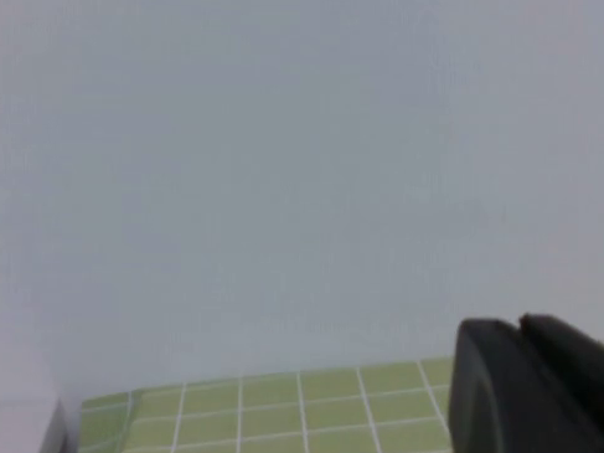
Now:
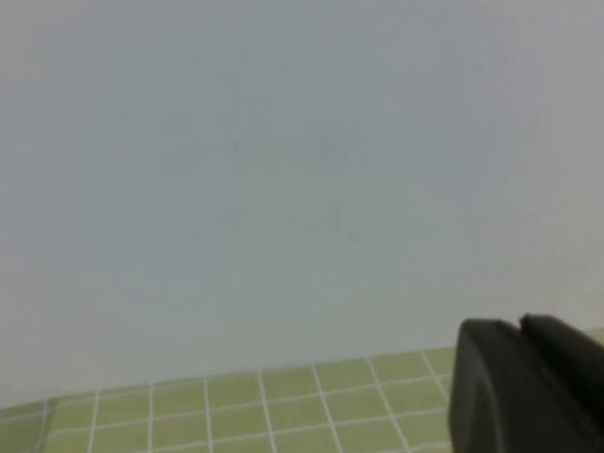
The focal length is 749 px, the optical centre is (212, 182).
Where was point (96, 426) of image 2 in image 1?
[181, 416]
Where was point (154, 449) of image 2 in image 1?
[243, 438]
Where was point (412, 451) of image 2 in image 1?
hidden
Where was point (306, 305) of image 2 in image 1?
[406, 292]
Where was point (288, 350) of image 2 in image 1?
[387, 342]
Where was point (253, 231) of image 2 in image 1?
[346, 209]
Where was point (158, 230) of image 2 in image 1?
[244, 207]
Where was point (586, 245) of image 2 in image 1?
out of view
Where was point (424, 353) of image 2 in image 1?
hidden
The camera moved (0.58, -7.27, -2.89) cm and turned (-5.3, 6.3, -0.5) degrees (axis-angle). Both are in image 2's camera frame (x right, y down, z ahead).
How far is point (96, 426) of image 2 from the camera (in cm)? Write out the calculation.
Same point in image 1: (181, 416)
Lens distortion: small
Without the rotation = (181, 416) rotated by (5.3, -6.3, 0.5) degrees = (98, 343)
Disparity in y = 343 − 426 = -83 px
Pixels from centre = 343 − 182 = 161 px
Depth = (focal length × move down − pixels from centre × move ahead) ÷ disparity = (749 × (-7.27) − 161 × (-2.89)) ÷ (-83) = (-5445.23 − (-465.29)) ÷ (-83) = -4979.94 ÷ (-83) = 60.0 cm
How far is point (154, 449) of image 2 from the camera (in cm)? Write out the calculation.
Same point in image 1: (243, 438)
Lens distortion: small
Without the rotation = (243, 438) rotated by (5.3, -6.3, 0.5) degrees = (159, 363)
Disparity in y = 363 − 449 = -86 px
Pixels from centre = 363 − 182 = 181 px
Depth = (focal length × move down − pixels from centre × move ahead) ÷ disparity = (749 × (-7.27) − 181 × (-2.89)) ÷ (-86) = (-5445.23 − (-523.09)) ÷ (-86) = -4922.14 ÷ (-86) = 57.2 cm
